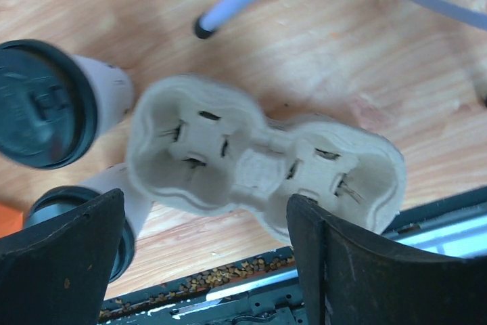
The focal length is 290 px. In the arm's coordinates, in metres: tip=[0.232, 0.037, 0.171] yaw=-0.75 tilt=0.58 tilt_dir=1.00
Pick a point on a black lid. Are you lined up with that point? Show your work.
Black lid: at (32, 99)
Going straight down, the gripper lands at: (226, 141)
Error right in the image ≈ -0.121 m
Error up in the image ≈ 0.045 m
Image right, in the arm's axes = (cos(yaw), sin(yaw)) = (cos(-0.75), sin(-0.75)) = (0.732, -0.682)
Image up, in the arm's axes = (-sin(yaw), cos(yaw)) = (0.682, 0.732)
Move = error right × image right + error up × image up = -0.121 × (0.732, -0.682) + 0.045 × (0.682, 0.732) = (-0.058, 0.115) m
Target = tip + move = (0.232, 0.037) + (-0.058, 0.115) = (0.174, 0.152) m
Length of the move = √((-0.058)² + 0.115²) = 0.129 m
Lined up (within 0.02 m)? 0.129 ≥ 0.02, so no
